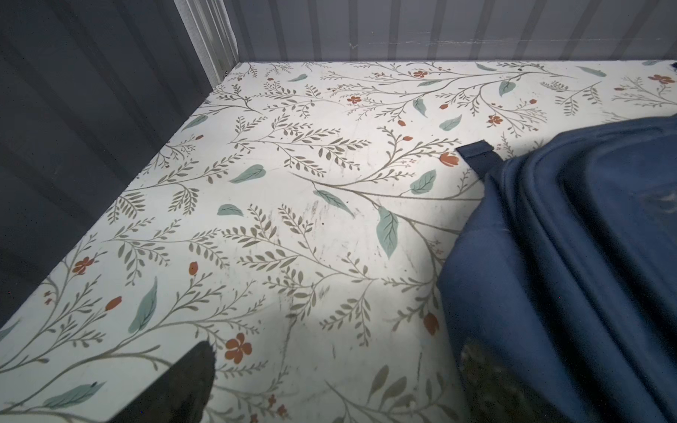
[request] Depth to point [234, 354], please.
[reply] approx. 13.7 cm
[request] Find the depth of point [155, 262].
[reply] approx. 17.6 cm
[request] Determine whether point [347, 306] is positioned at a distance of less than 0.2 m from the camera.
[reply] yes
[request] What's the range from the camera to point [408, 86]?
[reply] approx. 29.0 cm
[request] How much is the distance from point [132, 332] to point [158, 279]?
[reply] approx. 3.1 cm
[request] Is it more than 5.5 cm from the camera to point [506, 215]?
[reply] yes
